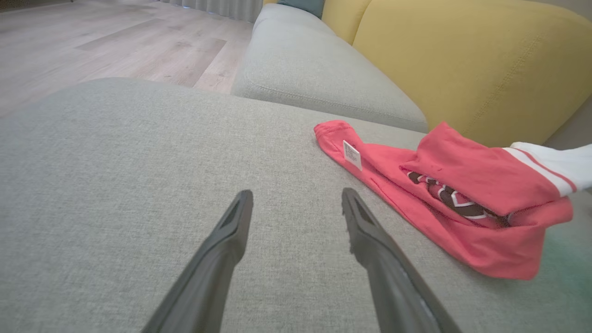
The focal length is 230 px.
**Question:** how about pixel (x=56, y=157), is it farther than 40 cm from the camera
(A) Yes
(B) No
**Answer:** (B) No

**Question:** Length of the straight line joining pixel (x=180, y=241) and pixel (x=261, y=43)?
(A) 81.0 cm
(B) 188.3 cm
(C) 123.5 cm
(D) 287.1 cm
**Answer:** (A) 81.0 cm

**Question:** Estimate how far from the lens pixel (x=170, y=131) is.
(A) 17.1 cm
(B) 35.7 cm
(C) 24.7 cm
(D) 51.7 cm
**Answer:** (C) 24.7 cm

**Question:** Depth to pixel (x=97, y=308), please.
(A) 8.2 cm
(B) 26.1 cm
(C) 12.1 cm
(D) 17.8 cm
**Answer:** (C) 12.1 cm

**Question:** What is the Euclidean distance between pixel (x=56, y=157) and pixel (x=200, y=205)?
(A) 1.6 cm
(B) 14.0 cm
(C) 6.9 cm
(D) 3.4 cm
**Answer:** (B) 14.0 cm

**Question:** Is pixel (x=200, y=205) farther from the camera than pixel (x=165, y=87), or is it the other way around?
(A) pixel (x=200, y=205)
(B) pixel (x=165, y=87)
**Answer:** (B) pixel (x=165, y=87)

